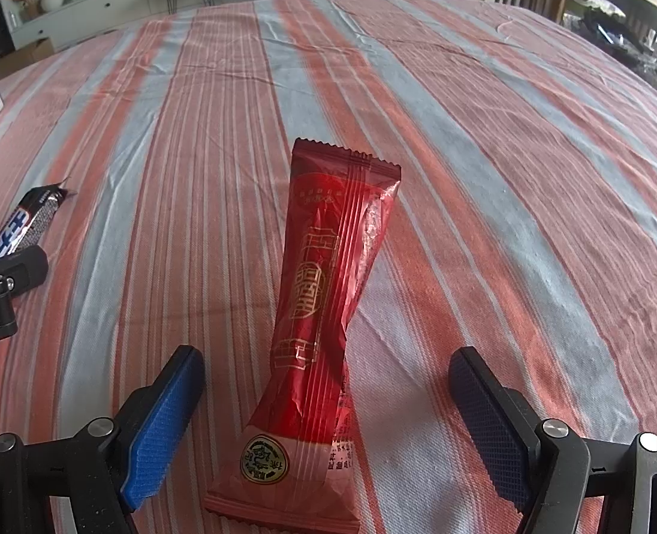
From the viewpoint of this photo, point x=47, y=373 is 11.2 centimeters away.
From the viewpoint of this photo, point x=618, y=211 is 16.7 centimeters away.
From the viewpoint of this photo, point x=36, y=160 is 20.1 centimeters away.
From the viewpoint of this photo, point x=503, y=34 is 35.4 centimeters away.
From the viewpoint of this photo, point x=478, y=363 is 10.1 centimeters away.
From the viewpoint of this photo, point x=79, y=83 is 28.2 centimeters away.
